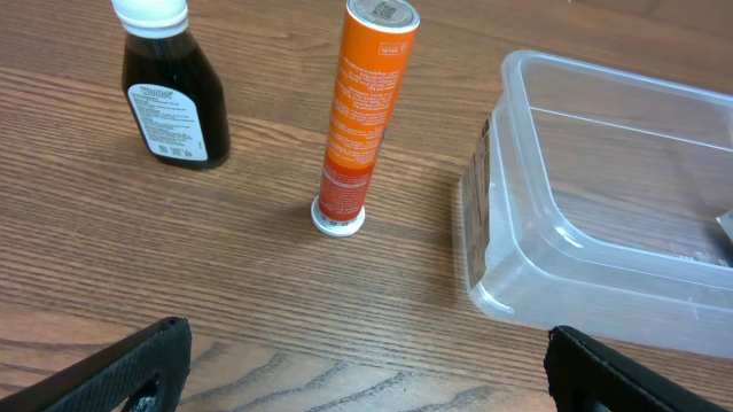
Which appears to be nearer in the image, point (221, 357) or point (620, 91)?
point (221, 357)

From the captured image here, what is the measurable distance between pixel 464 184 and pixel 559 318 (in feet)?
0.350

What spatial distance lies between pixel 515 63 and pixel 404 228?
0.117m

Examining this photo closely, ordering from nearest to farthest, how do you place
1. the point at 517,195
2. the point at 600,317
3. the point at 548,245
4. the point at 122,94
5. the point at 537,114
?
1. the point at 548,245
2. the point at 517,195
3. the point at 600,317
4. the point at 537,114
5. the point at 122,94

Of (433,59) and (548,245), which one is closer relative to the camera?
(548,245)

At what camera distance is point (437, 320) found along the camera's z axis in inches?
8.47

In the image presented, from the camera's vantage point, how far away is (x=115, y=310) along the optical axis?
187 mm

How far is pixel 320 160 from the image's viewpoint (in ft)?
0.883

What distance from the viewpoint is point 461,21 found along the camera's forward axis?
0.432m

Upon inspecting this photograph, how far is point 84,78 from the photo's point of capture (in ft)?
0.898

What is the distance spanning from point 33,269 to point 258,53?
0.752 feet

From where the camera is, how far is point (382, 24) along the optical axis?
0.422 feet

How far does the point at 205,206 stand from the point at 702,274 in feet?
0.817

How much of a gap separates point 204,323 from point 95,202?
0.337ft

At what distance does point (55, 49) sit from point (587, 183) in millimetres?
436

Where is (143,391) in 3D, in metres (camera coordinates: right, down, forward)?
(-0.049, 0.041, 0.081)

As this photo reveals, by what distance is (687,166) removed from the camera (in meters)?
0.262

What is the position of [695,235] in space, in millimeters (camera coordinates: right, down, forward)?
(263, 24, 294)

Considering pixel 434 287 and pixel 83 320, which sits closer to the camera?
pixel 83 320

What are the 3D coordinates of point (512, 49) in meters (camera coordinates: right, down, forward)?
(0.163, -0.174, 0.414)

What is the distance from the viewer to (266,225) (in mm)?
230

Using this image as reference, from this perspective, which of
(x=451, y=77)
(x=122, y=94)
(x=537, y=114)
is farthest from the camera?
(x=451, y=77)

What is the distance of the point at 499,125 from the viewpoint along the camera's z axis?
203 millimetres
